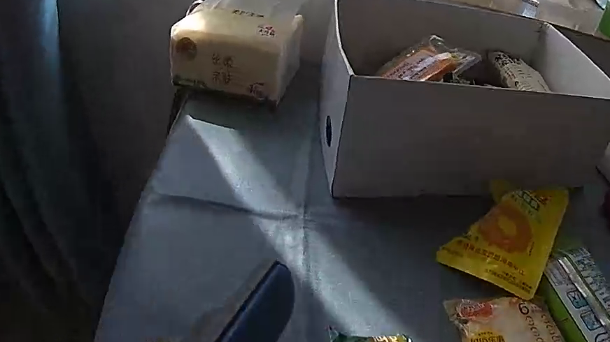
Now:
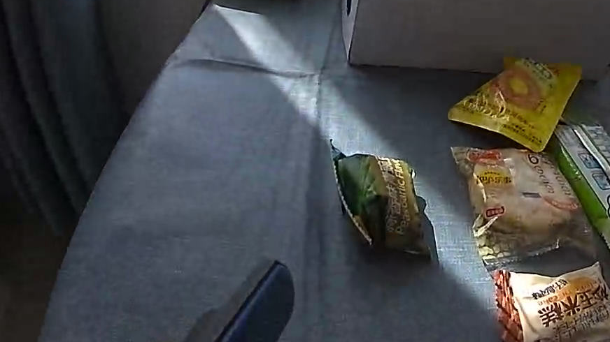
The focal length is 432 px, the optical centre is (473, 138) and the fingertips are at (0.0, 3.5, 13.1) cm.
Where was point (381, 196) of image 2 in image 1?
out of view
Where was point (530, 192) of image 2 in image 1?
out of view
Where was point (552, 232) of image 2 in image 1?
out of view
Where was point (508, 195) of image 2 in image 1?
out of view
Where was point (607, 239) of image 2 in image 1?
out of view
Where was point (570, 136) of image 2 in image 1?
[558, 272]
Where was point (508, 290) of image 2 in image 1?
out of view
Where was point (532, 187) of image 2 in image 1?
out of view
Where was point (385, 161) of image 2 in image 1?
out of view
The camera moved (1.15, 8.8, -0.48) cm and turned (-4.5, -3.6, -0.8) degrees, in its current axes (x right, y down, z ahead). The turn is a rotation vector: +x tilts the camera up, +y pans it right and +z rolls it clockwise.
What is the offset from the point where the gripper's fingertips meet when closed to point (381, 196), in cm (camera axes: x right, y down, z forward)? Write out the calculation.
Same point in image 1: out of view, so can't triangulate
Depth by eye ~ 22.1 cm
Right of the camera = (x - centre x) * depth / focal length = (381 - 473) * 22.1 / 432 = -4.7 cm
Down from the camera = (y - centre y) * depth / focal length = (196 - 138) * 22.1 / 432 = 3.0 cm
Offset = (right, down, depth) - fingertips = (-4.7, 3.0, 22.1) - (0.0, 3.5, 13.1) = (-4.7, -0.5, 9.0) cm
Between the fingers? no
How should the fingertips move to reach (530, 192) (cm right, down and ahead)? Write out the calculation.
Same point in image 1: out of view, so can't triangulate
Depth by eye ~ 27.7 cm
Right of the camera = (x - centre x) * depth / focal length = (530 - 473) * 27.7 / 432 = 3.7 cm
Down from the camera = (y - centre y) * depth / focal length = (192 - 138) * 27.7 / 432 = 3.5 cm
Offset = (right, down, depth) - fingertips = (3.7, 3.5, 27.7) - (0.0, 3.5, 13.1) = (3.7, 0.0, 14.6) cm
Between the fingers? no
